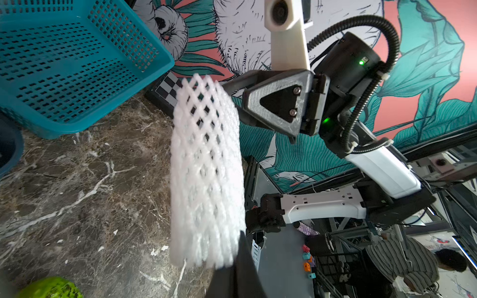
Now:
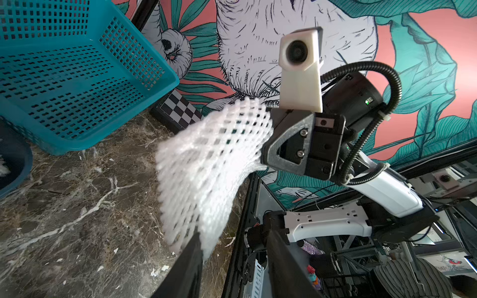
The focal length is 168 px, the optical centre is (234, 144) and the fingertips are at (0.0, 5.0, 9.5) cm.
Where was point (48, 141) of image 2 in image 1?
[39, 124]
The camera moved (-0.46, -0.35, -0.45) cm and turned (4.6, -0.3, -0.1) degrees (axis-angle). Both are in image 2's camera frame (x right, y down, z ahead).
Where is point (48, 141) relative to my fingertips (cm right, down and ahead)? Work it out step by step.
Match in image 1: (39, 124)
Lens distortion: small
Without the rotation = (39, 124) rotated by (-4.6, 0.3, 0.1) degrees = (42, 137)
Parallax in x = 42 − 48 = -6 px, too small to triangulate
Depth by eye ≈ 20.8 cm
Right of the camera ≈ -23.2 cm
Down from the camera ≈ -0.4 cm
From the fingertips = (right, down, depth) − fingertips = (-23.2, -0.4, 20.8) − (0.0, 5.0, 9.5) = (-23.2, -5.4, 11.3) cm
Between the fingers? no
